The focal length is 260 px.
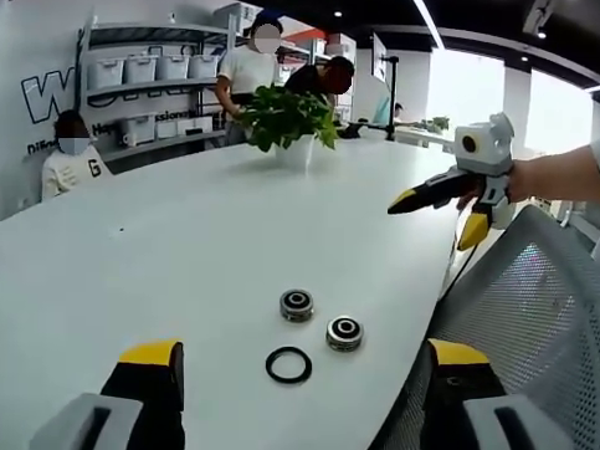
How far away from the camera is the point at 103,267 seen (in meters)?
0.389

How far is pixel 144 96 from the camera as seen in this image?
2157 millimetres

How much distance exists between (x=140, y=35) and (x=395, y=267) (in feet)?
9.058

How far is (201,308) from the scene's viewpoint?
0.323 meters

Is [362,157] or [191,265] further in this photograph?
[362,157]

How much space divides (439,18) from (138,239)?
5.202 metres

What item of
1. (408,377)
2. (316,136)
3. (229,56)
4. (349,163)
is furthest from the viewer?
(229,56)

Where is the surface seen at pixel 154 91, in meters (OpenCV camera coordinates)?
(-1.514, -1.364, 2.156)

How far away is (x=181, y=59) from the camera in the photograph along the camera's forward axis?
71.77 inches

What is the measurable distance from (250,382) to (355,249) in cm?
30.1

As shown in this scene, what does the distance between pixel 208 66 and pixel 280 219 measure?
224.1cm

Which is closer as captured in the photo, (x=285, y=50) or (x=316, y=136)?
(x=316, y=136)

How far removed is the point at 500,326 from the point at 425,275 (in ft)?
0.643

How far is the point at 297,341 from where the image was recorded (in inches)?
11.10

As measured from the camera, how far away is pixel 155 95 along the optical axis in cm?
225.8

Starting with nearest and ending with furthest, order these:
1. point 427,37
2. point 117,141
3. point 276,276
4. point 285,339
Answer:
point 285,339 → point 276,276 → point 117,141 → point 427,37

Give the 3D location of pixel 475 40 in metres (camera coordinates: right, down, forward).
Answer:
(3.288, -3.566, 3.246)

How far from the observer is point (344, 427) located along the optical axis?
0.184m

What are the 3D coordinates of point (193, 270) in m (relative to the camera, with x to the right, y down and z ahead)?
(-0.174, 0.073, 0.400)

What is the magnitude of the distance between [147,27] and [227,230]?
2311 mm

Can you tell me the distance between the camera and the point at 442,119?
11.367 ft

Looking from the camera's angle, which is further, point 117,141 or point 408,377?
point 117,141

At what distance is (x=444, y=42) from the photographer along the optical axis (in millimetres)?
3778
